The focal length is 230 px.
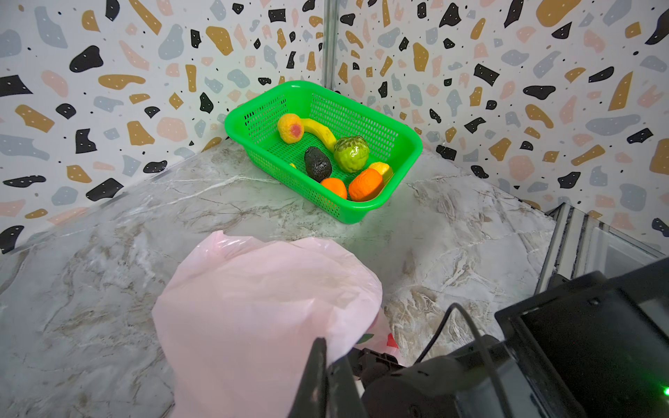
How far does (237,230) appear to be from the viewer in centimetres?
45.0

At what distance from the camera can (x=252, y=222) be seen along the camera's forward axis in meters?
0.462

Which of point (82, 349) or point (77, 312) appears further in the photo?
point (77, 312)

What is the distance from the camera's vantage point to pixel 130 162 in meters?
0.488

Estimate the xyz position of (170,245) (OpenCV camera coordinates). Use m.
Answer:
(-0.288, 0.041, 0.423)

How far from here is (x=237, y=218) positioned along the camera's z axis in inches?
18.31

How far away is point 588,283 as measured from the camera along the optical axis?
122 millimetres

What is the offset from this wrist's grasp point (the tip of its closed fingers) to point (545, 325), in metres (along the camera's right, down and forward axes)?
(0.115, 0.001, 0.030)

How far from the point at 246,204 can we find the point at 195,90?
26.5cm

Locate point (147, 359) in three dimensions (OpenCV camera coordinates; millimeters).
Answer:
(-254, 178, 325)

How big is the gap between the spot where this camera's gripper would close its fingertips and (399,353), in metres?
0.307

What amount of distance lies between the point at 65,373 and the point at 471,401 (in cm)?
47.8

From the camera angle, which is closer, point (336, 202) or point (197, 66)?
point (336, 202)

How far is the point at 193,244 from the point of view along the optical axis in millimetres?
427

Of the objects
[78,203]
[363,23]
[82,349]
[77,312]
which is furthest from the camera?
[363,23]

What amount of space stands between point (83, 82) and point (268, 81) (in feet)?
1.228

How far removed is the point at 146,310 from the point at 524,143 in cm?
81.3

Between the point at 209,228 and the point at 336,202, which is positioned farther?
the point at 209,228

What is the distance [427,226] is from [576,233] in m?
0.329

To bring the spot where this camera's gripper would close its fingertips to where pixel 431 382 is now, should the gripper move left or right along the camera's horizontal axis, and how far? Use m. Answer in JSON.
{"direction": "right", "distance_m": 0.047}

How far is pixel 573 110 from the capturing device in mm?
466

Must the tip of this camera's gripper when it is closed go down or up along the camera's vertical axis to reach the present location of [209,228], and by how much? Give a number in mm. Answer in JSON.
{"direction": "up", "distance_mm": 38}

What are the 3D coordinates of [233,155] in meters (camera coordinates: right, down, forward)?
(-0.235, -0.147, 0.566)

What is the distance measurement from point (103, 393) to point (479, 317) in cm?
55.3

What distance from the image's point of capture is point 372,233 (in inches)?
18.38

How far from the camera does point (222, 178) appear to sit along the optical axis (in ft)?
1.710

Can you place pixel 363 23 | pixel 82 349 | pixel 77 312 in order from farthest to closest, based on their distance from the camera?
pixel 363 23
pixel 77 312
pixel 82 349
